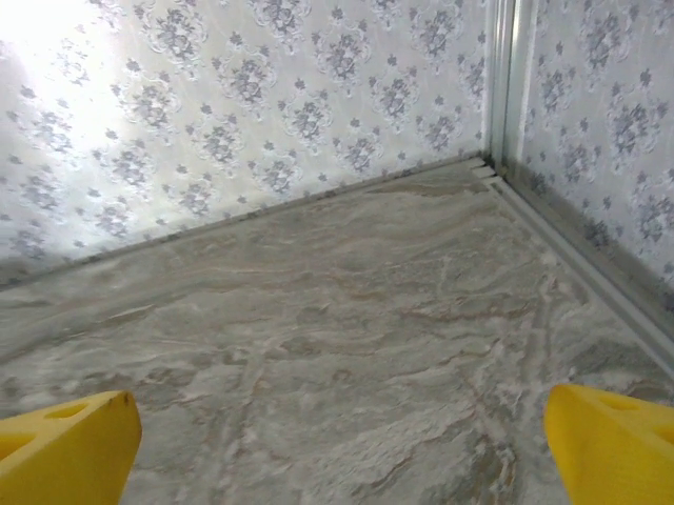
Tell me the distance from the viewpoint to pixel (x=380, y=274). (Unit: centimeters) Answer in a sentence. The depth is 43.0 cm.
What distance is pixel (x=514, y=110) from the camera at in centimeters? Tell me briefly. 53.9 cm or so.
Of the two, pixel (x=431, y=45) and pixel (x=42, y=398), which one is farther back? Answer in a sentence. Pixel (x=431, y=45) is deeper.
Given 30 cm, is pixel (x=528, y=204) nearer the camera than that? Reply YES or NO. NO
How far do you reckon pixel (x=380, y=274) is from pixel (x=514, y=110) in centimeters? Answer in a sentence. That's roughly 30.2 cm.
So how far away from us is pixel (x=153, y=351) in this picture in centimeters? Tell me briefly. 40.6 cm from the camera.
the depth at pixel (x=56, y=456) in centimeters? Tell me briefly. Depth: 6.9 cm.
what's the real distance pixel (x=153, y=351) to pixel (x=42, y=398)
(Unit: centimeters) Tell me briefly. Looks like 10.7 cm.
